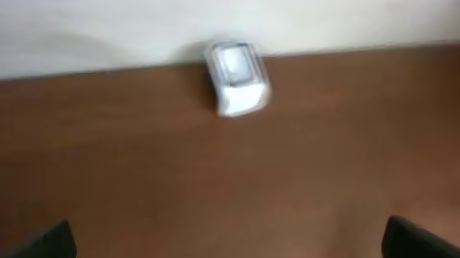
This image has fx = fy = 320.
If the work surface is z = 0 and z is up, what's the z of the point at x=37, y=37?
3.8in.
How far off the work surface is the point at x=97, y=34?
3.7in.
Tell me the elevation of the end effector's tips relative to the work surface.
16.5in.
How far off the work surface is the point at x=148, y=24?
4.3in.
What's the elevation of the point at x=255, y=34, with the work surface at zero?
2.7in.
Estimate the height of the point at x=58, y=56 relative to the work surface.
1.8in.
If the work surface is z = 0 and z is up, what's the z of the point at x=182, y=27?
3.9in.
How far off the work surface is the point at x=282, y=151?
0.0in.
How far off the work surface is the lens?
20.3in.
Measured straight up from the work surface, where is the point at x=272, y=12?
5.0in.
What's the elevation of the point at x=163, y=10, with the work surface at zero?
5.6in.
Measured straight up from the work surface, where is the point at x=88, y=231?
0.0in.
